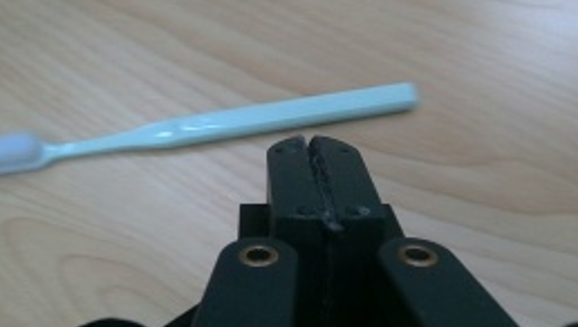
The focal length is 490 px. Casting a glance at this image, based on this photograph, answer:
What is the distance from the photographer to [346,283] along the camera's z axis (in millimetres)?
78

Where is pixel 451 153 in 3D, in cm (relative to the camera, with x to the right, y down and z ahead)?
(6.7, -0.4, 20.5)

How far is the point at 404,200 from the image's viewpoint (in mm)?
195

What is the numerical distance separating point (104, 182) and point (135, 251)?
0.034m

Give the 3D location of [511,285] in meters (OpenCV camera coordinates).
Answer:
(0.081, 0.044, 0.180)

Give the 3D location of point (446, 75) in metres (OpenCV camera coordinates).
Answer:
(0.072, -0.040, 0.224)

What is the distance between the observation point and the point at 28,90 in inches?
8.55

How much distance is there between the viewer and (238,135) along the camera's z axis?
205mm

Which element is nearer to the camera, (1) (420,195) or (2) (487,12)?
(1) (420,195)

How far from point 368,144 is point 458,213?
0.045 m

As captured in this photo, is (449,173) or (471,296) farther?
(449,173)

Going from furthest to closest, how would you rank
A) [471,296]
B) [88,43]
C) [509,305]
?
[88,43], [509,305], [471,296]

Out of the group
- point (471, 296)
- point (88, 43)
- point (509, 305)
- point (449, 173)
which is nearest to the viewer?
point (471, 296)

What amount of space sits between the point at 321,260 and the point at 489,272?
0.127m

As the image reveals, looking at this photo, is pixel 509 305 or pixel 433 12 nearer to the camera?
pixel 509 305

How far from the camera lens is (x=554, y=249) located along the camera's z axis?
186 millimetres

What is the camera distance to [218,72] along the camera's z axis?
22.3cm

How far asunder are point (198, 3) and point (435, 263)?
0.208 m

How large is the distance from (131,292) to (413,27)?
17.4 cm

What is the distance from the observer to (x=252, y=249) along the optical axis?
0.074 m

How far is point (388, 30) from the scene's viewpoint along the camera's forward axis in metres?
0.236

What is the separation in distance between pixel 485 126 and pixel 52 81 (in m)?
0.195

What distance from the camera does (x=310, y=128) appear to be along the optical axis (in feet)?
0.690
